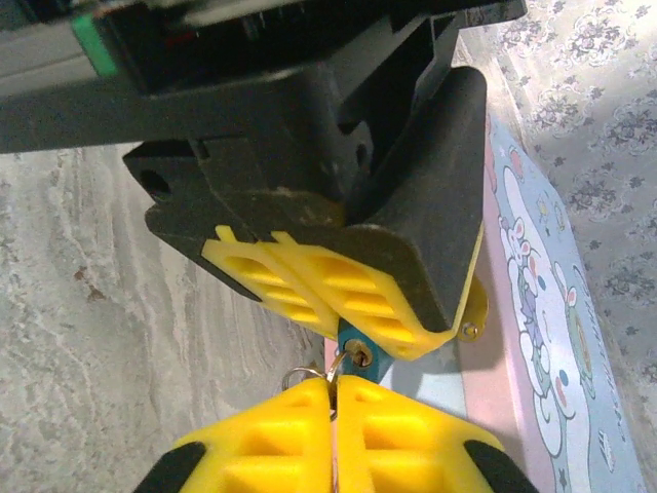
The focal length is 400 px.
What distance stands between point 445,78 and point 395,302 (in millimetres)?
48

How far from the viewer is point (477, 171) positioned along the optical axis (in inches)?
3.24

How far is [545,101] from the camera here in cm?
51.1

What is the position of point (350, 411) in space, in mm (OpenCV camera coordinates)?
(4, 30, 74)

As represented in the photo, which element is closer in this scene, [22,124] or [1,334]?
[22,124]

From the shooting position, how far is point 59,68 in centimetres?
4.9

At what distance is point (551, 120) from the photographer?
0.51 m

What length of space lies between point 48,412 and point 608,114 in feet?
1.92

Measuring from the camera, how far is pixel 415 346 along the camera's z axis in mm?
90

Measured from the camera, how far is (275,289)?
88 mm

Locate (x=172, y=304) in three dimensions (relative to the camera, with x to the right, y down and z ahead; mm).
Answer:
(-53, 20, 136)

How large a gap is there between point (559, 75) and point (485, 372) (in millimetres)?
518

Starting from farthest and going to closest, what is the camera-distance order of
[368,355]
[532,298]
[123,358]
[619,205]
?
[619,205] > [532,298] > [123,358] > [368,355]

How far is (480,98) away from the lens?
0.08 m

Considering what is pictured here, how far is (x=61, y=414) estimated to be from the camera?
0.350 ft

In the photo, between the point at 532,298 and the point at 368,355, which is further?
the point at 532,298

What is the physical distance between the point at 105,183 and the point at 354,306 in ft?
0.34

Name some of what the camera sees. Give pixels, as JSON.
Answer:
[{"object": "key ring", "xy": [305, 375]}]
